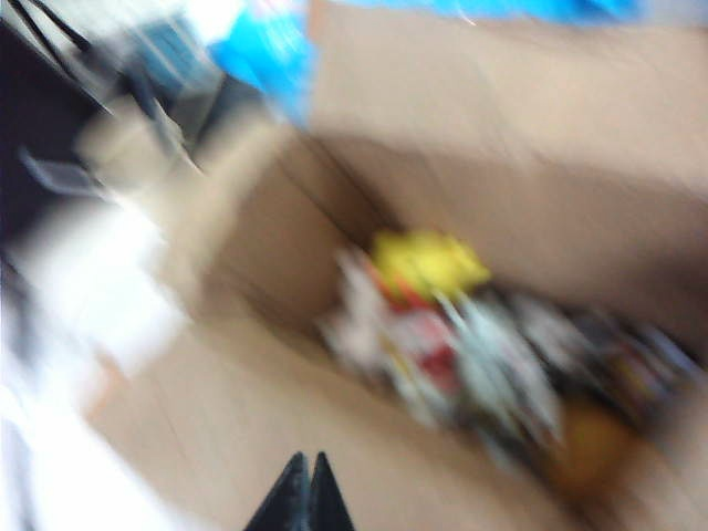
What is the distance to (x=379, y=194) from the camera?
0.26 metres

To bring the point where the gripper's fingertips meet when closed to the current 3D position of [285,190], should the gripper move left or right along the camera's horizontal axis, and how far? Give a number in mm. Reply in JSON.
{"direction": "left", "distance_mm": 28}

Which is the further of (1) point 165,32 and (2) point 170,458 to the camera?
(1) point 165,32

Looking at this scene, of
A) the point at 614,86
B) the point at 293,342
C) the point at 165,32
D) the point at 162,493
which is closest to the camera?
the point at 614,86

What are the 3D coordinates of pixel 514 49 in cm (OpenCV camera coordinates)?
(5.5, -7.7, 18.1)

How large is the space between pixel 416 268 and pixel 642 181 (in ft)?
0.46

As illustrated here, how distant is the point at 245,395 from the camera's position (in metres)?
0.34

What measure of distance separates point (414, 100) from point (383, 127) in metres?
0.02

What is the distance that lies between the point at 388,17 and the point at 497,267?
126 mm

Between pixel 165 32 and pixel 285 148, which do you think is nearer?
pixel 285 148

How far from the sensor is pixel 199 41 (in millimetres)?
427

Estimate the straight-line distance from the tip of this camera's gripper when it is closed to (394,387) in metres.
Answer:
0.18

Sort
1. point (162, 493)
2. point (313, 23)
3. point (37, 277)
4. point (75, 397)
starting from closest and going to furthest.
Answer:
point (313, 23)
point (162, 493)
point (75, 397)
point (37, 277)

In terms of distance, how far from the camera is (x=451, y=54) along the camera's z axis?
0.641ft

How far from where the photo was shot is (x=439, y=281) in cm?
26.5

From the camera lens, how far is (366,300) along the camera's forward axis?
295 millimetres

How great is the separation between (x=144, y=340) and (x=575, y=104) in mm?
352

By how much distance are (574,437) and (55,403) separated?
378 millimetres

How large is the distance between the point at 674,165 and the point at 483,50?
82mm

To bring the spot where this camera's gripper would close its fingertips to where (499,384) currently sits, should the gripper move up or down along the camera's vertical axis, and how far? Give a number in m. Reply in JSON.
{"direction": "down", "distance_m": 0.022}

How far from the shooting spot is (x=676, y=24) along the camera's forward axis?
0.505ft

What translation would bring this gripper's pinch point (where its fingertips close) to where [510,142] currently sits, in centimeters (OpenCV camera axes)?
(6.0, -7.8, 7.5)

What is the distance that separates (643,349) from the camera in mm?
230

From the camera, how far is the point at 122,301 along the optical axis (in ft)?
1.40

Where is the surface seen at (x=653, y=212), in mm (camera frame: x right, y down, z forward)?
(89, -16, 154)

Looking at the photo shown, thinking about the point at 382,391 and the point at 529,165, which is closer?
the point at 529,165

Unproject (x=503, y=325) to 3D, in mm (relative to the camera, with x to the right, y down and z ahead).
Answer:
(73, 31, 256)
